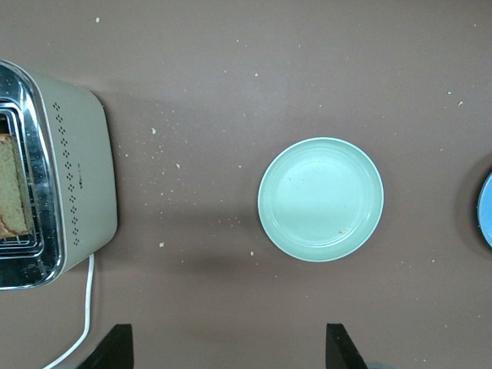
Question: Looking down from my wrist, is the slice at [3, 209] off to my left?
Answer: yes

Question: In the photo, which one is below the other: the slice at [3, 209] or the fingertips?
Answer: the fingertips

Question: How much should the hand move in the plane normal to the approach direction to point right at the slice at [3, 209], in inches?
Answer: left: 9.1 inches and up: 1.8 inches

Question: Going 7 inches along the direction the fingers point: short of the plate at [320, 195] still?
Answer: yes

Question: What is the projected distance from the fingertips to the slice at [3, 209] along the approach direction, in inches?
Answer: 6.1 inches

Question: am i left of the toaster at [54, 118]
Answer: no

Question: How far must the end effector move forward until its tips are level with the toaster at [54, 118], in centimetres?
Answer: 20.5 centimetres

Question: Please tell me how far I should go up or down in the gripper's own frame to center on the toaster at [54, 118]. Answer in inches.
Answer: up: 5.6 inches

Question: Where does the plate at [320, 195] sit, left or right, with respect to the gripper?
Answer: right

